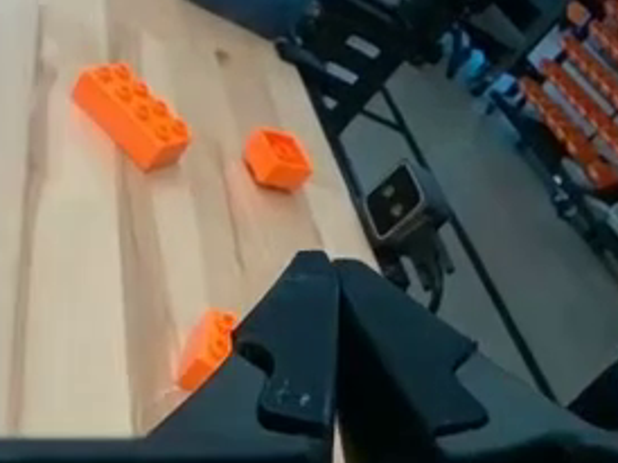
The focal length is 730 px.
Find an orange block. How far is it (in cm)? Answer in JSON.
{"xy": [131, 114], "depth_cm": 40.5}
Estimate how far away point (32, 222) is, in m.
0.32
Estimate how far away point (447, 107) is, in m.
3.76
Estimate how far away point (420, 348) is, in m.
0.07
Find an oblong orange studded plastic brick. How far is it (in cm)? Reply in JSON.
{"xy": [206, 346], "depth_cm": 31.0}
